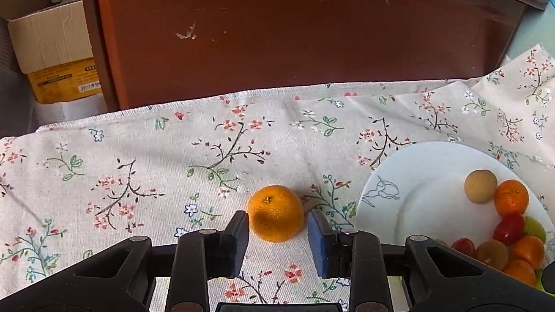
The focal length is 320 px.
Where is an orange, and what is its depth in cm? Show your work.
Position in the image: (275, 209)
Endpoints: (270, 185), (280, 241)
Span in the image = sqrt((280 - 270)^2 + (241 - 185)^2) = 57 px
Actual span: about 3.4 cm
Depth = focal length * actual span / span in the image = 320 * 3.4 / 57 = 19.1 cm
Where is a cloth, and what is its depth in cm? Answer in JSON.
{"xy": [50, 203], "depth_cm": 17.4}
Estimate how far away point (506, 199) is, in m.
0.20
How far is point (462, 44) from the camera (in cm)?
29.0
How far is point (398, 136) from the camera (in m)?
0.25
